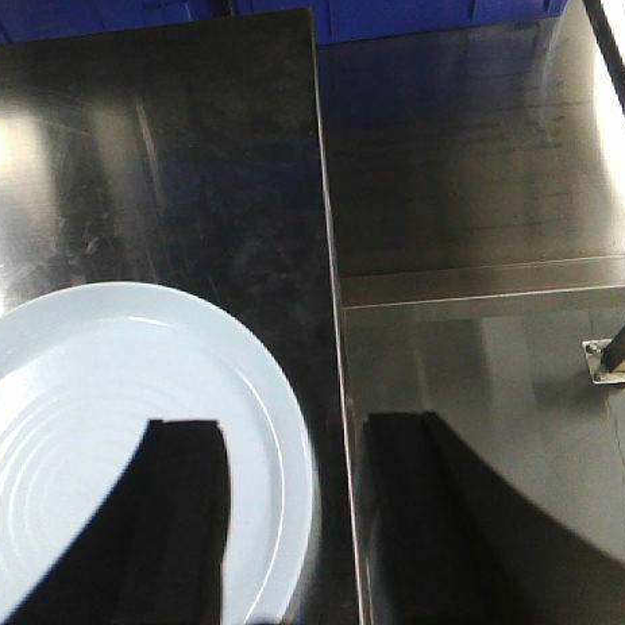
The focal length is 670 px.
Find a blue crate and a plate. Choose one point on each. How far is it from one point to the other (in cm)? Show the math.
Blue crate: pixel (354, 7), depth ≈ 94.4 cm
Plate: pixel (6, 450), depth ≈ 30.2 cm
Gap in the image plane ≈ 50.5 cm
Depth gap = 94.4 − 30.2 = 64.2 cm
Straight-line distance = √(gap in the image plane² + depth gap²) = √(50.5² + 64.2²) = 81.7 cm
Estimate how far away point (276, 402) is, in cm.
28.2
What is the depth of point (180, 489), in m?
0.092
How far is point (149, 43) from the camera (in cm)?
42.6
